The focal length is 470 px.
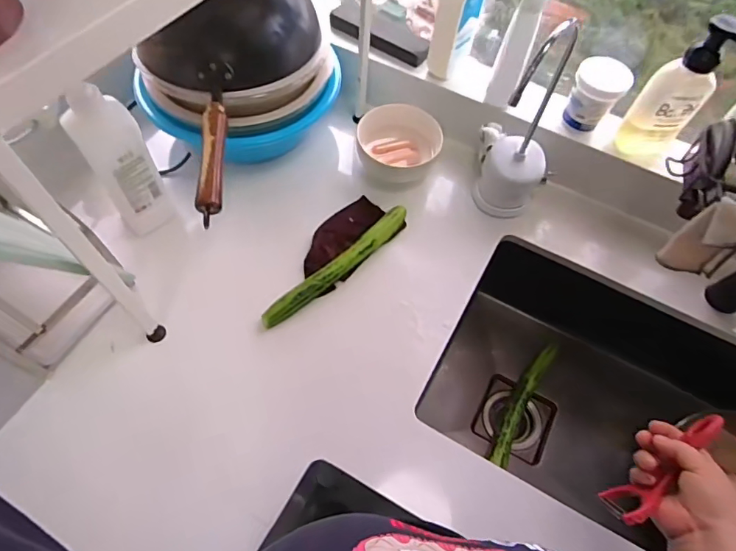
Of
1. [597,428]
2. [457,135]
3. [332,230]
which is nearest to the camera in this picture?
[332,230]

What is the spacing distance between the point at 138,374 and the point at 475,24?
0.737 m

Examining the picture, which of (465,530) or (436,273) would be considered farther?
(436,273)

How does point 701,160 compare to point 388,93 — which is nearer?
point 701,160

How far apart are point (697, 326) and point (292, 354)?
2.197 feet

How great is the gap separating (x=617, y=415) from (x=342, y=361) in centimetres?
70.1

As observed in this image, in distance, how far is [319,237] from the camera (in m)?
0.756

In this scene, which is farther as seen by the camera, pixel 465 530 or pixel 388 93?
pixel 388 93

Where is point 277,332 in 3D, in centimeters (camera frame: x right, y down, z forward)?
(-13.8, 8.7, 69.6)

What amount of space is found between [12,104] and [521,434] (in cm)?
88.3

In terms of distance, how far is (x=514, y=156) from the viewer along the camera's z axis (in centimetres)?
76.5

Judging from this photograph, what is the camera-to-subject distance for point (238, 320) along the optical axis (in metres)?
0.698

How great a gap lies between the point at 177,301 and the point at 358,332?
0.281 meters

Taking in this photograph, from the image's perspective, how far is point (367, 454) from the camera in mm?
614

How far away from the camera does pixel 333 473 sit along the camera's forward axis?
0.597m

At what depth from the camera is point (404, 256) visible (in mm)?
814

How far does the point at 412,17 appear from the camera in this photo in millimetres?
796

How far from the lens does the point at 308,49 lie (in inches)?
29.72

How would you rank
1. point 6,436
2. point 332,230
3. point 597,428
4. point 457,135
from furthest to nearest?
point 597,428
point 457,135
point 332,230
point 6,436

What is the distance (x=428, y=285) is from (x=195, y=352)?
388 millimetres

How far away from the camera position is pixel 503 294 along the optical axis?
1100mm

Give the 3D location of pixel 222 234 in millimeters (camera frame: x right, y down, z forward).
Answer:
(-263, -74, 835)

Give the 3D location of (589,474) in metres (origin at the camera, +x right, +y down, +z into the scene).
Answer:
(0.521, 0.471, 1.096)
